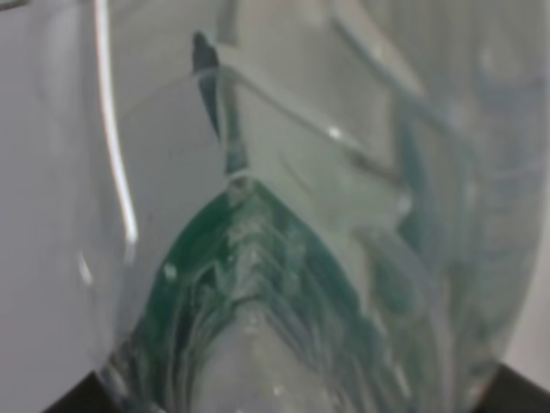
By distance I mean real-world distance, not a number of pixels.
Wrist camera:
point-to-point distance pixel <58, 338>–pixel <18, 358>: 0.024 metres
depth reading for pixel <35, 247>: 0.298 metres
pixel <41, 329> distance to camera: 0.294 metres
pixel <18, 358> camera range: 0.292 metres
